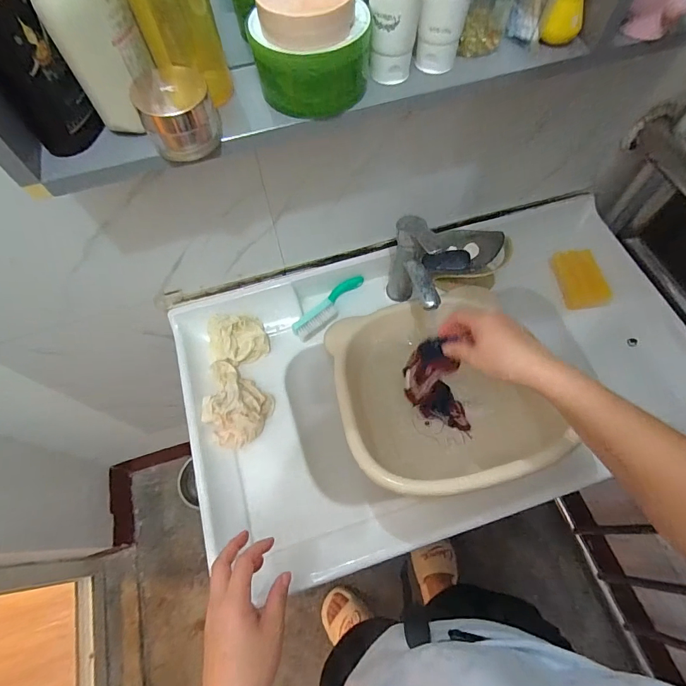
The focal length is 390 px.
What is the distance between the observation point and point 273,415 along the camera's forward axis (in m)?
0.635

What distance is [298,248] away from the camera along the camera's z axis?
653mm

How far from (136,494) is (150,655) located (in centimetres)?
47.3

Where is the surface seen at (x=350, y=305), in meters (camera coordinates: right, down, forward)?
(0.013, -0.070, 0.729)

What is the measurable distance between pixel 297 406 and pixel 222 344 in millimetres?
161

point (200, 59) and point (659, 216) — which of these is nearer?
point (200, 59)

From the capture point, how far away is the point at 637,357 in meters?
0.653

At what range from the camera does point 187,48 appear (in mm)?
323

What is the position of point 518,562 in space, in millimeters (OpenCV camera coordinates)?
(565, 707, 1267)

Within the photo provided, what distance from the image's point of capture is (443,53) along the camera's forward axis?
1.188ft

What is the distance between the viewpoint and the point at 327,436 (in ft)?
2.121

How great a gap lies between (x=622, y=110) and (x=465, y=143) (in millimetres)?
264

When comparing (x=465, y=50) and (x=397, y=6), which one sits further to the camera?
(x=465, y=50)

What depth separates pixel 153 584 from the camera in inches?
49.46

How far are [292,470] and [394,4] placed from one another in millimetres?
556

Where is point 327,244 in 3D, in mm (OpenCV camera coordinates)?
(-26, -167, 670)

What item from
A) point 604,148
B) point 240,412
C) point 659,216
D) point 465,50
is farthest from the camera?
point 659,216

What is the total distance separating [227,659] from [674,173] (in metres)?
0.867

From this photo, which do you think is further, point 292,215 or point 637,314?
point 637,314

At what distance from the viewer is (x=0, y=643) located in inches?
45.06

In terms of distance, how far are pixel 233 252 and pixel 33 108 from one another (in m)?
0.328

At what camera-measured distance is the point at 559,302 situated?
0.707 metres

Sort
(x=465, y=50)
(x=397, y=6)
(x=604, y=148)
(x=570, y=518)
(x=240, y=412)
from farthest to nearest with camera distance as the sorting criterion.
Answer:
(x=570, y=518) → (x=604, y=148) → (x=240, y=412) → (x=465, y=50) → (x=397, y=6)
